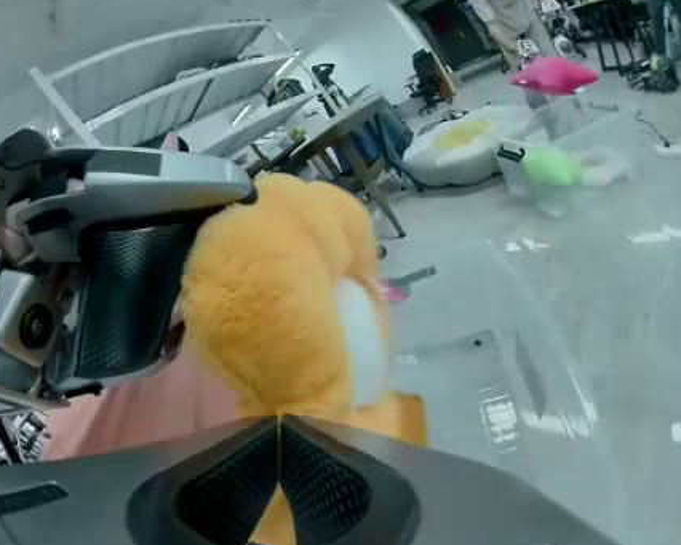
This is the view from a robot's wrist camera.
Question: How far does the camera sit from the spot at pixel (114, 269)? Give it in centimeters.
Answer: 7.9 cm

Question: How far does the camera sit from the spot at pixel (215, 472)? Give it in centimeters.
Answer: 5.2 cm

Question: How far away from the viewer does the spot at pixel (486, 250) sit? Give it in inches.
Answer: 21.5 in

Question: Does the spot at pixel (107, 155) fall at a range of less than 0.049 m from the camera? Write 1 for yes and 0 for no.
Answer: 0

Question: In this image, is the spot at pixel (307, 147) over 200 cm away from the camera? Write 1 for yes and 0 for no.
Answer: 0

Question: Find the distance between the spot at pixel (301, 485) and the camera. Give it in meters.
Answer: 0.077 m

